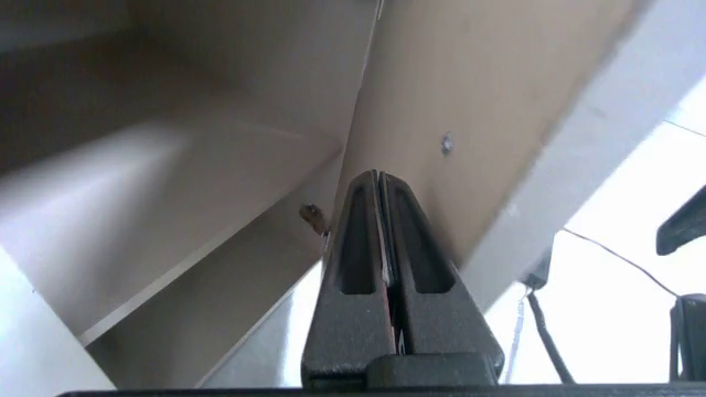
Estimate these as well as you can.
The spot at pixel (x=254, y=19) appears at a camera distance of 53 centimeters.
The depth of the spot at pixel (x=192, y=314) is 60 centimeters.
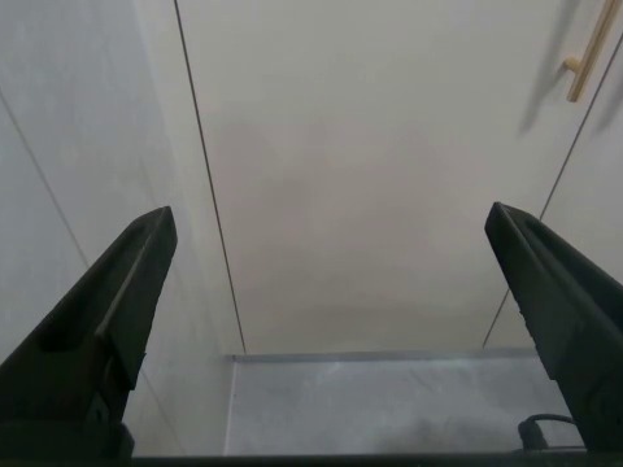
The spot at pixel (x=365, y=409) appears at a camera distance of 75 centimeters.
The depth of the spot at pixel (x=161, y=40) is 39 centimeters.
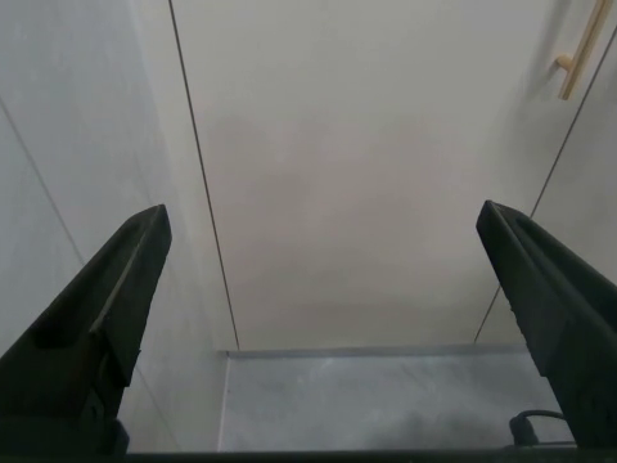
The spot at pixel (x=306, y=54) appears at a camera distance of 40 centimeters.
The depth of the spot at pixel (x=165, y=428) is 42 centimeters.
